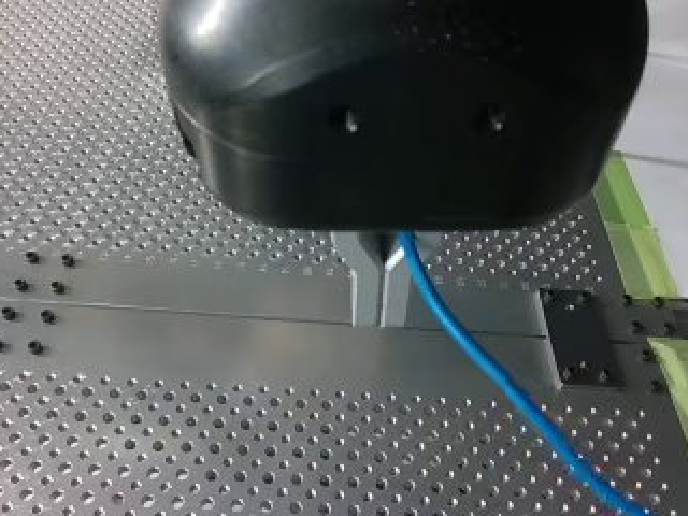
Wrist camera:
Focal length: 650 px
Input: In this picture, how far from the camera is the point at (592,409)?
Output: Roughly 52.1 cm from the viewpoint.
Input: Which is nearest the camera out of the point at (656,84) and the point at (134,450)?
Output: Closer: the point at (134,450)
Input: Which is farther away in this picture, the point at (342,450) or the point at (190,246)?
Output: the point at (190,246)
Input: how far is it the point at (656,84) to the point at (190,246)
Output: About 64.9 cm, straight-line.
